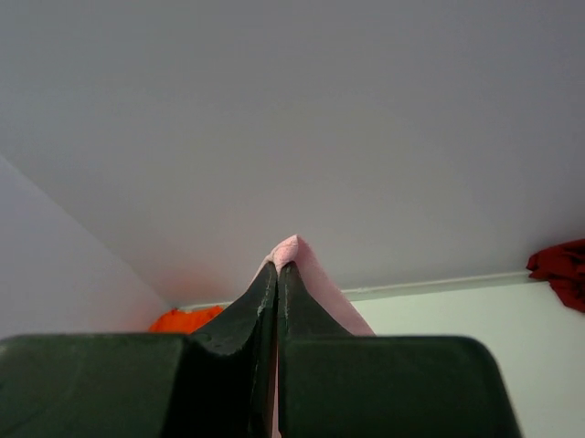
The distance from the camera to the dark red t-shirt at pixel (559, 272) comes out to 26 inches.
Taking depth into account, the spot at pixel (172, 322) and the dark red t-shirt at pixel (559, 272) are 37 inches apart.
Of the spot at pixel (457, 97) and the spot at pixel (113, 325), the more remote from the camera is the spot at pixel (113, 325).
